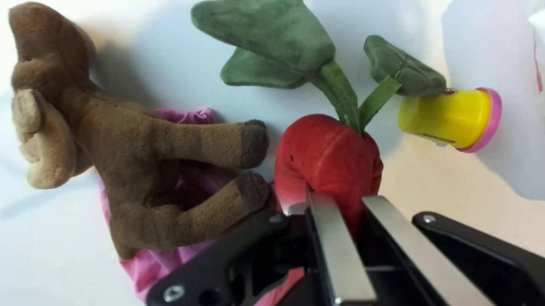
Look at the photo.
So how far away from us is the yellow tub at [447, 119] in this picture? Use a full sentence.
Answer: In camera coordinates, the yellow tub at [447, 119] has a depth of 0.230 m.
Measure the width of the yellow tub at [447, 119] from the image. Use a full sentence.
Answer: The span of the yellow tub at [447, 119] from edge to edge is 0.041 m.
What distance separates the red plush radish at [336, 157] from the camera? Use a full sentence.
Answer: The red plush radish at [336, 157] appears at a camera distance of 0.128 m.
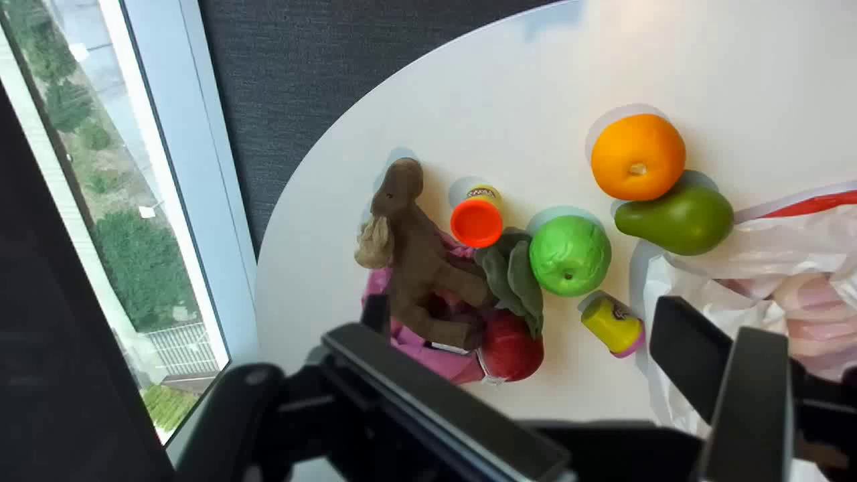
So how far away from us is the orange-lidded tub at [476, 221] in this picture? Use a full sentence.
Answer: In camera coordinates, the orange-lidded tub at [476, 221] has a depth of 0.484 m.
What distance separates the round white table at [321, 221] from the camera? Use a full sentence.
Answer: The round white table at [321, 221] appears at a camera distance of 0.591 m.
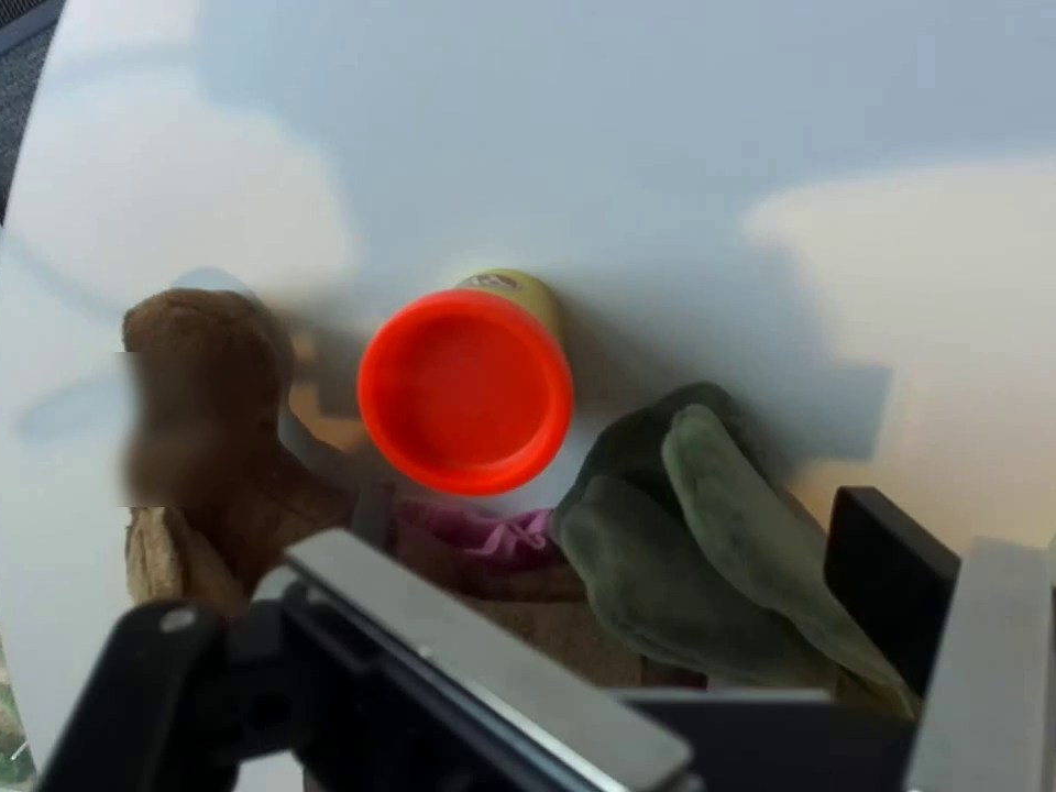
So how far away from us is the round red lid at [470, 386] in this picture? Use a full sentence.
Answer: In camera coordinates, the round red lid at [470, 386] has a depth of 0.195 m.
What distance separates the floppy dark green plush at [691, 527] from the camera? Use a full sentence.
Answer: The floppy dark green plush at [691, 527] appears at a camera distance of 0.177 m.
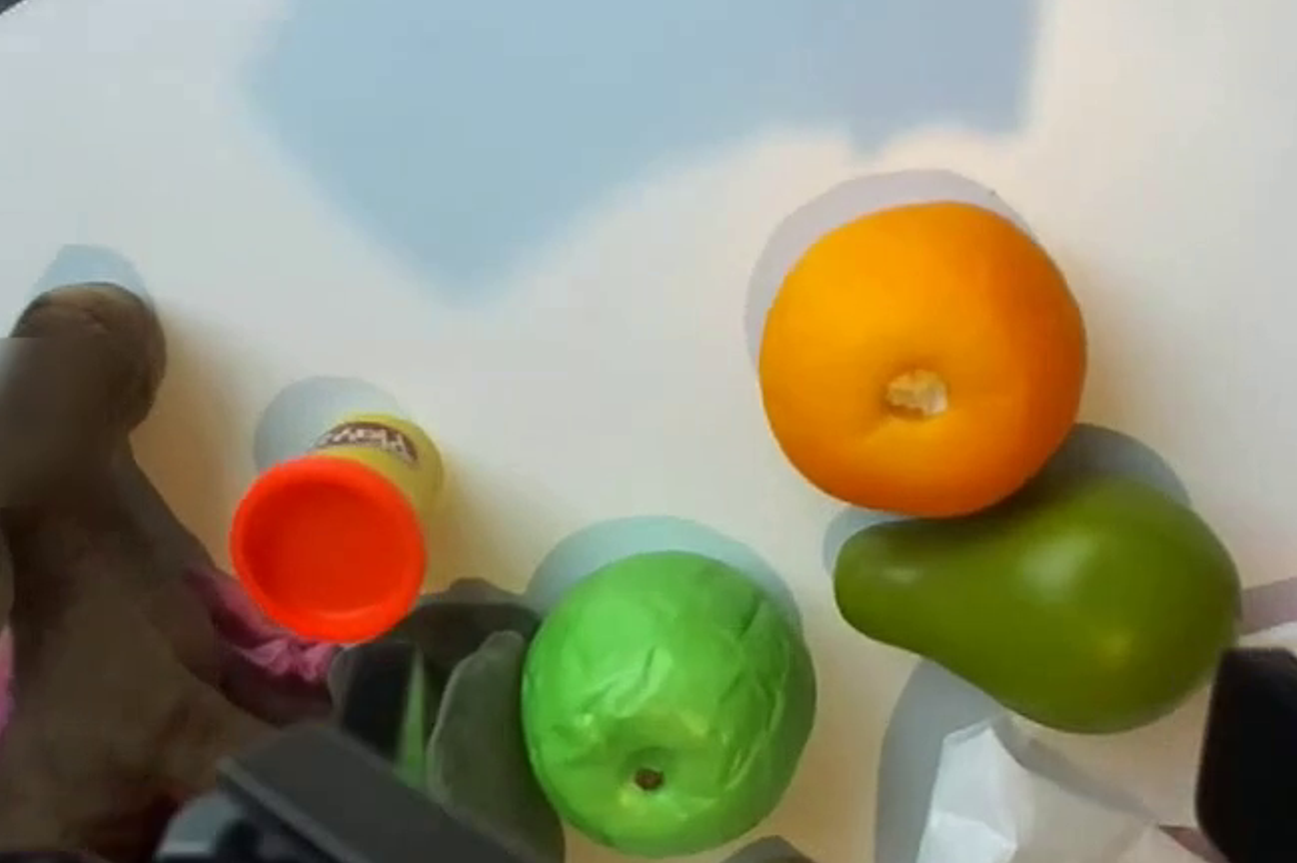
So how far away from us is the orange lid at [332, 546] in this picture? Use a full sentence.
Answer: In camera coordinates, the orange lid at [332, 546] has a depth of 0.384 m.
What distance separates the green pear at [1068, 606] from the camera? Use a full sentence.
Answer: The green pear at [1068, 606] appears at a camera distance of 0.350 m.
